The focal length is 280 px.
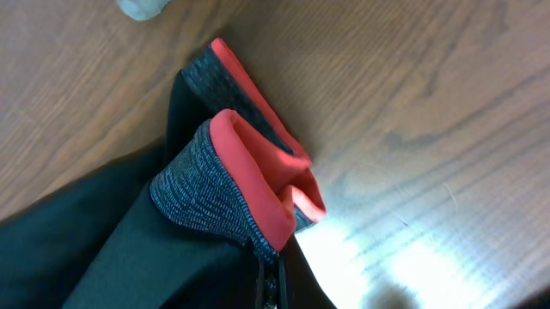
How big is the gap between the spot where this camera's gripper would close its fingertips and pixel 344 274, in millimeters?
217

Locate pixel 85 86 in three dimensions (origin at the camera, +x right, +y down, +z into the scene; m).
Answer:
(-0.206, -0.074, 0.304)

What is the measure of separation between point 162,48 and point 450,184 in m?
0.31

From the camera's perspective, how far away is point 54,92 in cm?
31.1

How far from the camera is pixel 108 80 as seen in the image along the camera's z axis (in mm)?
298

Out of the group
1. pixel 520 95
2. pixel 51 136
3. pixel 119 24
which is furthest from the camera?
pixel 51 136

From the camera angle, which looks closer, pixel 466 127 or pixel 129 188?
pixel 466 127

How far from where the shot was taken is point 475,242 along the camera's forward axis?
255mm

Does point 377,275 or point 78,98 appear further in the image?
point 78,98

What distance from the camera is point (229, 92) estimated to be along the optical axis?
260mm

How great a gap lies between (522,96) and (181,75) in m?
0.30

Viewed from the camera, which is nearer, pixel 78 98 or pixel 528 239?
pixel 528 239

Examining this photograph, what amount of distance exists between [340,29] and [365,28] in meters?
0.02

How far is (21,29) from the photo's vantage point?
309mm

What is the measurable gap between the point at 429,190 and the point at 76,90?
1.246 feet

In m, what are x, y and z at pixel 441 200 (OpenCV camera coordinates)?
(0.156, 0.044, 0.256)

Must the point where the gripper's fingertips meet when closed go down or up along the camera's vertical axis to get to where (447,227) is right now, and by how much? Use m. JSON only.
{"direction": "down", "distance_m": 0.035}

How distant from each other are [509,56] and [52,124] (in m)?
0.46

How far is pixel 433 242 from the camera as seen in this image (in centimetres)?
26.1

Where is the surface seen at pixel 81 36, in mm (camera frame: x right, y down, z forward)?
(-206, -126, 298)

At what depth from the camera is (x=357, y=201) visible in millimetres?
269

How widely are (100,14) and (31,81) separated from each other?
4.59 inches

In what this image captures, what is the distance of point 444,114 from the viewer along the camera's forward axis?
9.71 inches

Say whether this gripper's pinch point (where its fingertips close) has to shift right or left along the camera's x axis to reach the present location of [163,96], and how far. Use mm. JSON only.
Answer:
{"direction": "left", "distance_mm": 113}

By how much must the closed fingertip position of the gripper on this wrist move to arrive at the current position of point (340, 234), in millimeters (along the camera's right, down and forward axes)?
(68, 46, 181)

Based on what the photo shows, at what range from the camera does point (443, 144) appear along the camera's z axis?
0.25 metres

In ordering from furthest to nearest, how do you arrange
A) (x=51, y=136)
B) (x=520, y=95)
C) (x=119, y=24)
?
(x=51, y=136) > (x=119, y=24) > (x=520, y=95)
